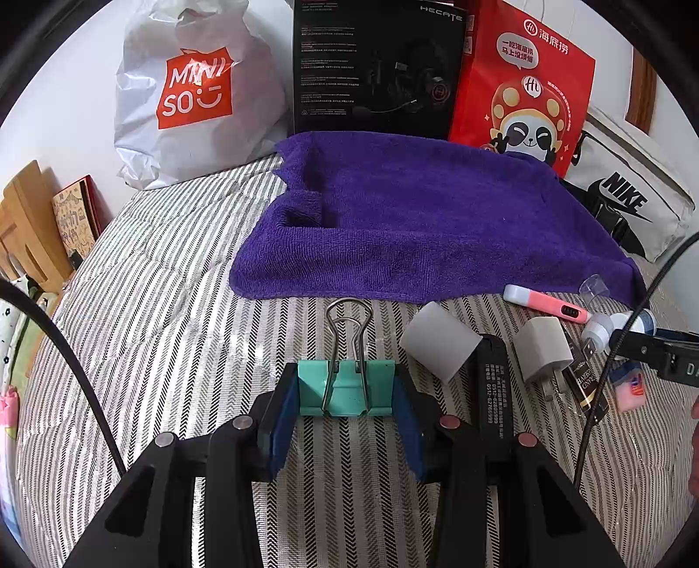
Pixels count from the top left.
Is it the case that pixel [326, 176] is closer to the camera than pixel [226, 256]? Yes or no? no
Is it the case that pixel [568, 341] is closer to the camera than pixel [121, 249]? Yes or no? yes
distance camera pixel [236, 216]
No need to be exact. 21 centimeters
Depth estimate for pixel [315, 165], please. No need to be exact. 23 centimeters
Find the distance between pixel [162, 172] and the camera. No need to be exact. 24 centimeters
